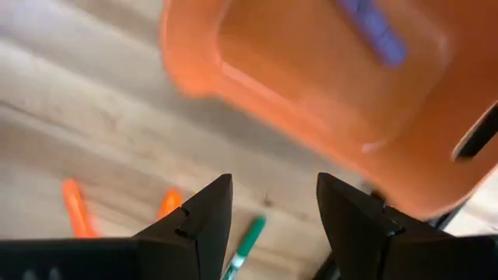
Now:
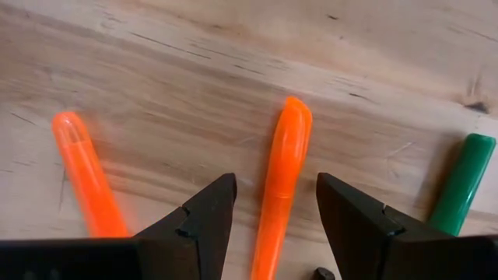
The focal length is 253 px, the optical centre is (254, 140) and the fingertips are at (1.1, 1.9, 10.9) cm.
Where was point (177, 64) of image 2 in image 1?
[123, 166]
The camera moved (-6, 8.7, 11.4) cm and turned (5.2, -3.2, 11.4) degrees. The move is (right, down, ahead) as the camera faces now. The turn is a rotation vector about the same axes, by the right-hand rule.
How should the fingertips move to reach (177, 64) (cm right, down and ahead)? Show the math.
Same point in image 1: (123, 166)
Lens distortion: small
Corrected for the turn = (123, 166) rotated by (-5.2, 3.2, -11.4) degrees = (148, 212)
Parallax in y = 212 - 64 = 148 px
Pixels from centre = 212 - 140 = 72 px
Depth = (focal length × move down - pixels from centre × move ahead) / parallax = (253 × 8.7 - 72 × 11.4) / 148 = (2201.1 - 820.8) / 148 = 1380.3 / 148 = 9.3 cm
Right of the camera = (x - centre x) × depth / focal length = (177 - 254) × 9.3 / 253 = -2.8 cm
Down from the camera = (y - centre y) × depth / focal length = (64 - 140) × 9.3 / 253 = -2.8 cm
From the fingertips = (right, down, depth) - fingertips = (-2.8, -2.8, 9.3) - (1.1, 1.9, 10.9) = (-3.9, -4.7, -1.6) cm
Would the fingertips close on that exact spot? no
